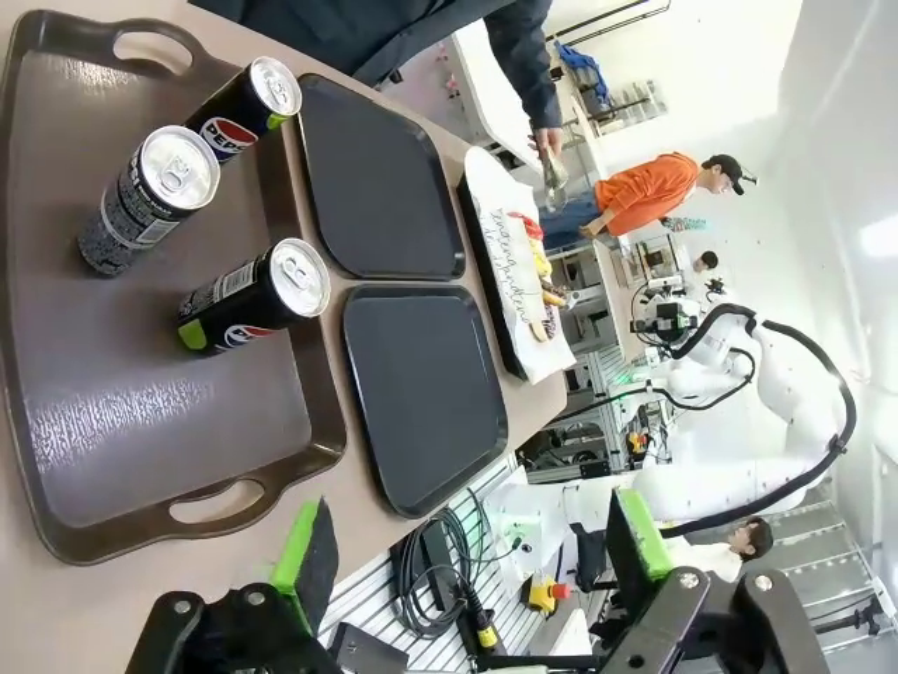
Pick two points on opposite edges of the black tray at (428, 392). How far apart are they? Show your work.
Real size: about 26.4 cm
Edges: (403, 287), (452, 493)
Size in pixels = sqrt((452 - 403)^2 + (493 - 287)^2) = 212 px
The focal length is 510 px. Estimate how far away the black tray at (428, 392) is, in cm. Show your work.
Depth = focal length * real size / size in pixels = 510 * 26.4 / 212 = 63.5 cm
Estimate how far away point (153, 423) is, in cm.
30.9
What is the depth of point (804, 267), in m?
3.393
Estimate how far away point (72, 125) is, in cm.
27.8
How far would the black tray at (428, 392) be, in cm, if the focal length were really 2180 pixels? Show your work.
Depth = focal length * real size / size in pixels = 2180 * 26.4 / 212 = 271.5 cm
